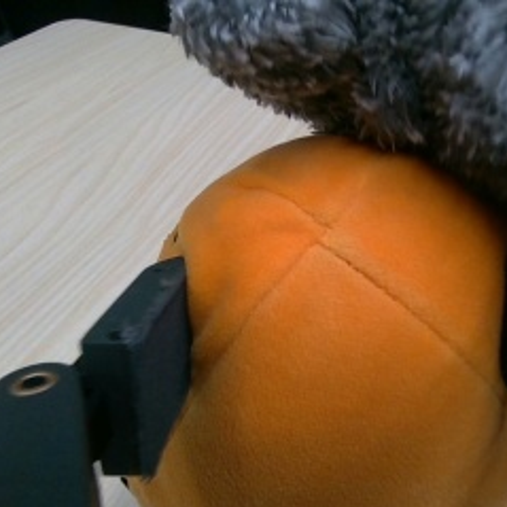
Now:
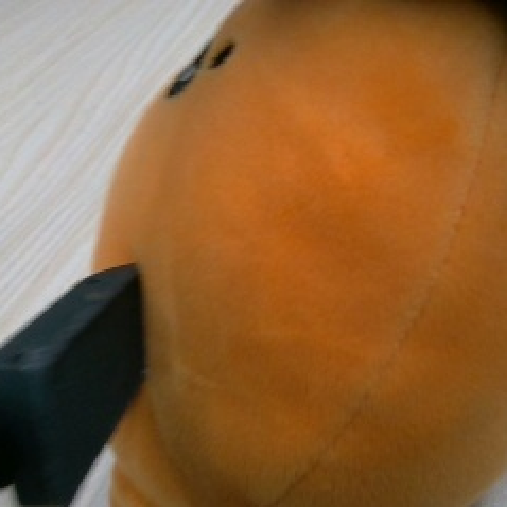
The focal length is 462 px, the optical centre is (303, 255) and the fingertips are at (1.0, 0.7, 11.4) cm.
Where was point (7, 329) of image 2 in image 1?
[46, 353]
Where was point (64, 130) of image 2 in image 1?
[104, 178]
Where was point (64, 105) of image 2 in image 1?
[105, 154]
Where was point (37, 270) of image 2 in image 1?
[73, 304]
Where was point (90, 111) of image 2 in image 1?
[127, 163]
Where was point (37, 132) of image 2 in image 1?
[79, 177]
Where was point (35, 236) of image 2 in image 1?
[73, 273]
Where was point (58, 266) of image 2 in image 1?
[92, 302]
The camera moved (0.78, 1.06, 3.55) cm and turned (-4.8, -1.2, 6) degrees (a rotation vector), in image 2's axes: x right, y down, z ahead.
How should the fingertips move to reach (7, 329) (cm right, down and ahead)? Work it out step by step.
Match in image 1: (46, 353)
Lens distortion: small
Without the rotation = (46, 353) rotated by (4.8, 1.2, -6) degrees = (72, 337)
Disparity in x = 72 - 7 = 65 px
Pixels from centre = 72 - 303 = -231 px
Depth = (focal length * move right - pixels from centre * move ahead) / disparity = (462 * 0.78 - (-231) * 3.55) / 65 = (360.36 - (-820.05)) / 65 = 1180.41 / 65 = 18.2 cm
Right of the camera ≈ -11.8 cm
Down from the camera ≈ 3.0 cm
Offset = (right, down, depth) - fingertips = (-11.8, 3.0, 18.2) - (1.0, 0.7, 11.4) = (-12.8, 2.3, 6.8) cm
Is that point where the fingertips would close? no
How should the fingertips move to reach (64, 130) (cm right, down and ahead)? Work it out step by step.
Match in image 1: (104, 178)
Lens distortion: small
Without the rotation = (104, 178) rotated by (4.8, 1.2, -6) degrees = (103, 160)
Disparity in x = 103 - 64 = 39 px
Pixels from centre = 103 - 303 = -200 px
Depth = (focal length * move right - pixels from centre * move ahead) / disparity = (462 * 0.78 - (-200) * 3.55) / 39 = (360.36 - (-710)) / 39 = 1070.36 / 39 = 27.4 cm
Right of the camera ≈ -14.3 cm
Down from the camera ≈ -7.5 cm
Offset = (right, down, depth) - fingertips = (-14.3, -7.5, 27.4) - (1.0, 0.7, 11.4) = (-15.3, -8.2, 16.0) cm
Is that point where the fingertips would close? no
